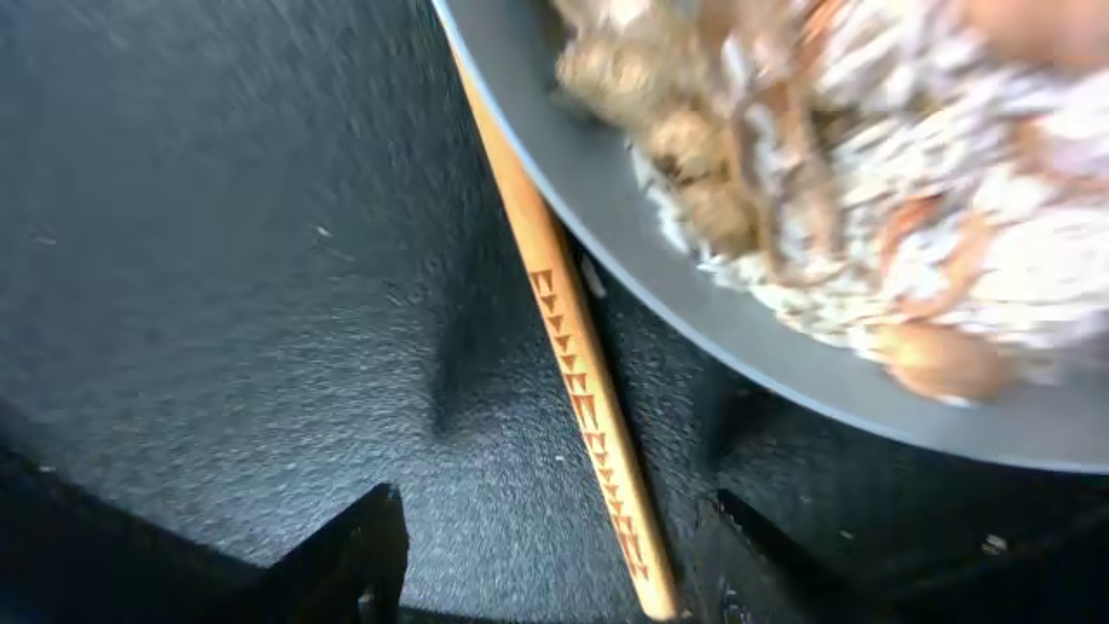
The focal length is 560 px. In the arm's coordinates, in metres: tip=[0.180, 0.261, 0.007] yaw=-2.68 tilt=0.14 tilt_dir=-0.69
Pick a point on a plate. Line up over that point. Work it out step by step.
Plate: pixel (1042, 430)
Spot straight below the gripper: (553, 464)
Error right in the image: about 0.078 m
Error up in the image: about 0.018 m
Image right, in the arm's axes = (cos(yaw), sin(yaw)) = (cos(-2.68), sin(-2.68)) = (-0.895, -0.445)
Image up, in the arm's axes = (-sin(yaw), cos(yaw)) = (0.445, -0.895)
Move = error right * image right + error up * image up = 0.078 * (-0.895, -0.445) + 0.018 * (0.445, -0.895) = (-0.062, -0.051) m
Goal = tip + move = (0.180, 0.261) + (-0.062, -0.051) = (0.118, 0.210) m
Distance to move = sqrt((-0.062)^2 + (-0.051)^2) = 0.080 m
Lined up to begin with (within 0.02 m)? 0.080 >= 0.02, so no
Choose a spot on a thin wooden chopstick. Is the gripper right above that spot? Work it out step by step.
Thin wooden chopstick: pixel (538, 231)
Spot straight below the gripper: (553, 464)
Error right in the image: about -0.002 m
Error up in the image: about 0.048 m
Image right, in the arm's axes = (cos(yaw), sin(yaw)) = (cos(-2.68), sin(-2.68)) = (-0.895, -0.445)
Image up, in the arm's axes = (-sin(yaw), cos(yaw)) = (0.445, -0.895)
Move = error right * image right + error up * image up = -0.002 * (-0.895, -0.445) + 0.048 * (0.445, -0.895) = (0.023, -0.042) m
Goal = tip + move = (0.180, 0.261) + (0.023, -0.042) = (0.203, 0.219) m
Distance to move = sqrt(0.023^2 + (-0.042)^2) = 0.048 m
Lined up (within 0.02 m)? 0.048 >= 0.02, so no
